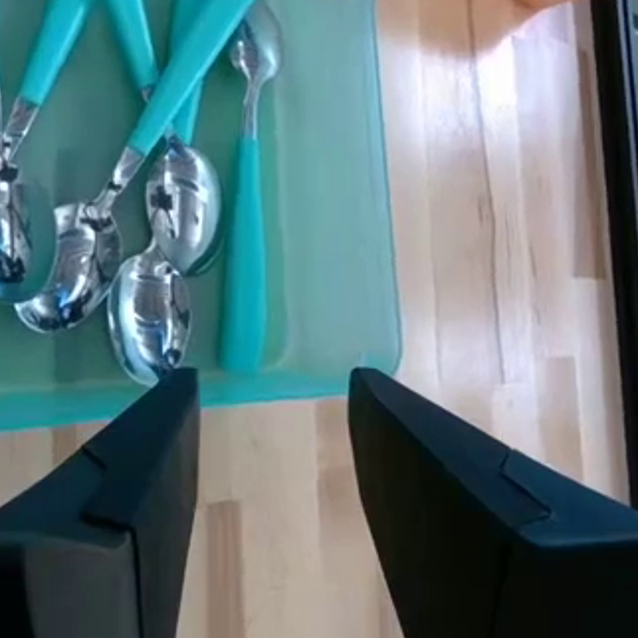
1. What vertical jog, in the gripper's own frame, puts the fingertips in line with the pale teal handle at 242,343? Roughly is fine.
down 7 cm
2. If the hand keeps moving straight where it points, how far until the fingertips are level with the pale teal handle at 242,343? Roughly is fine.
approx. 17 cm
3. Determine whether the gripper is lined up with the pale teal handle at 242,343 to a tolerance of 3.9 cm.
no
